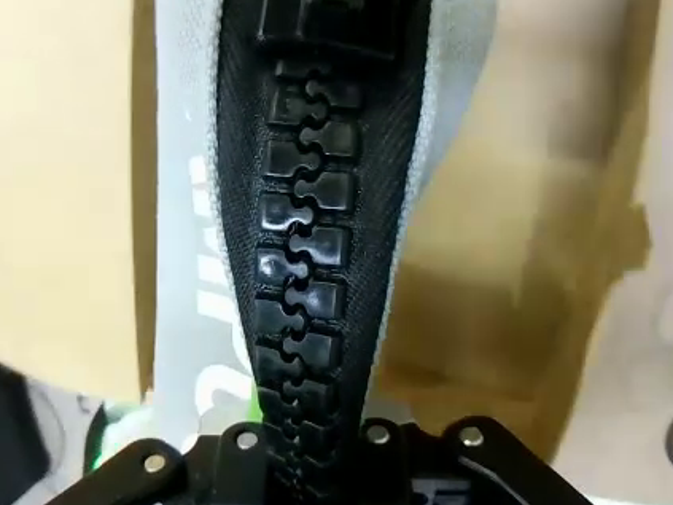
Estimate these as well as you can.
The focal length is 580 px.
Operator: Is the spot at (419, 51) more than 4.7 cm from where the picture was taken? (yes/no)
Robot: Yes
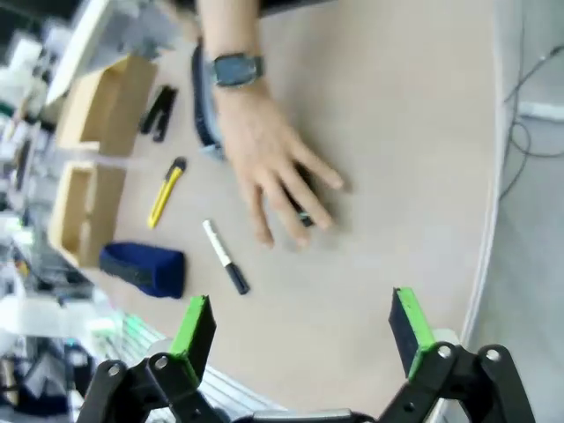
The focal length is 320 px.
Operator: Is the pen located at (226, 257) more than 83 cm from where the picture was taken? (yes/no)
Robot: No
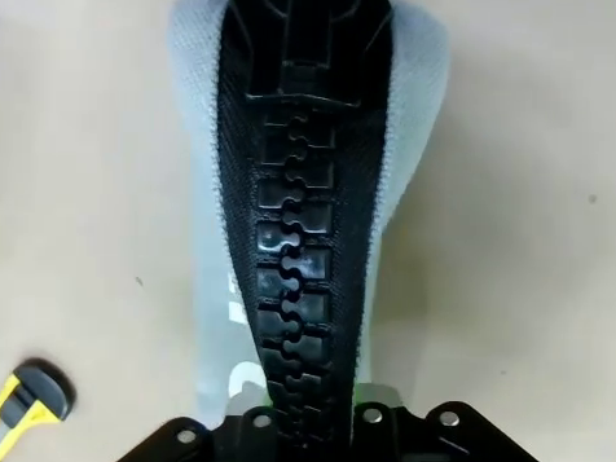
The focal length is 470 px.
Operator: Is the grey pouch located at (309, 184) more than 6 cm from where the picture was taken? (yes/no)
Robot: Yes
